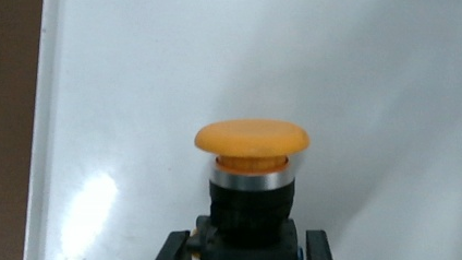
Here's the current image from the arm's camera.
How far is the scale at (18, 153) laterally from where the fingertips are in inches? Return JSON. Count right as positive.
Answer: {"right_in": null}
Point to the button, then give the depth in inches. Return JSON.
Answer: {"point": [252, 145], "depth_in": 5.6}
